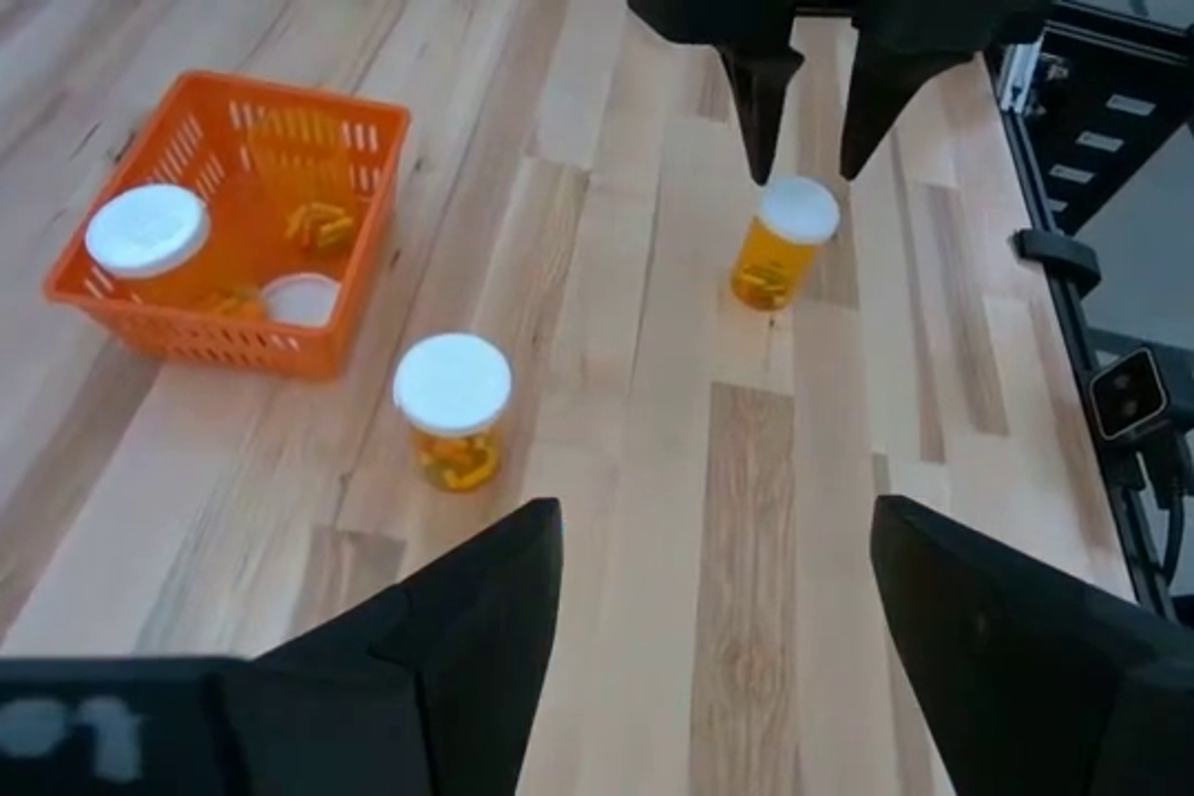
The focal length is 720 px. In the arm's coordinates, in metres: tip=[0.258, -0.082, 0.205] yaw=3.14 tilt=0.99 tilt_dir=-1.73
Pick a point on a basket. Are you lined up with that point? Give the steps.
Basket: at (332, 153)
Spot straight below the gripper: (561, 761)
Error right in the image ≈ -0.150 m
Error up in the image ≈ 0.283 m
Image right, in the arm's axes = (cos(yaw), sin(yaw)) = (cos(3.14), sin(3.14)) = (-1.000, 0.002)
Image up, in the arm's axes = (-sin(yaw), cos(yaw)) = (-0.002, -1.000)
Move = error right × image right + error up × image up = -0.150 × (-1.000, 0.002) + 0.283 × (-0.002, -1.000) = (0.149, -0.283) m
Target = tip + move = (0.258, -0.082) + (0.149, -0.283) = (0.407, -0.365) m
Length of the move = √(0.149² + (-0.283)²) = 0.320 m
Lined up (within 0.02 m)? 0.320 ≥ 0.02, so no
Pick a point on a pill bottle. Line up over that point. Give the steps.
Pill bottle: at (456, 374)
Spot straight below the gripper: (561, 761)
Error right in the image ≈ -0.060 m
Error up in the image ≈ 0.126 m
Image right, in the arm's axes = (cos(yaw), sin(yaw)) = (cos(3.14), sin(3.14)) = (-1.000, 0.002)
Image up, in the arm's axes = (-sin(yaw), cos(yaw)) = (-0.002, -1.000)
Move = error right × image right + error up × image up = -0.060 × (-1.000, 0.002) + 0.126 × (-0.002, -1.000) = (0.060, -0.126) m
Target = tip + move = (0.258, -0.082) + (0.060, -0.126) = (0.318, -0.208) m
Length of the move = √(0.060² + (-0.126)²) = 0.140 m
Lined up before the move (within 0.02 m)? 0.140 ≥ 0.02, so no
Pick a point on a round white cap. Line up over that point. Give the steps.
Round white cap: at (799, 211)
Spot straight below the gripper: (561, 761)
Error right in the image ≈ 0.095 m
Error up in the image ≈ 0.253 m
Image right, in the arm's axes = (cos(yaw), sin(yaw)) = (cos(3.14), sin(3.14)) = (-1.000, 0.002)
Image up, in the arm's axes = (-sin(yaw), cos(yaw)) = (-0.002, -1.000)
Move = error right × image right + error up × image up = 0.095 × (-1.000, 0.002) + 0.253 × (-0.002, -1.000) = (-0.096, -0.253) m
Target = tip + move = (0.258, -0.082) + (-0.096, -0.253) = (0.162, -0.335) m
Length of the move = √((-0.096)² + (-0.253)²) = 0.271 m
Lined up before the move (within 0.02 m)? 0.271 ≥ 0.02, so no
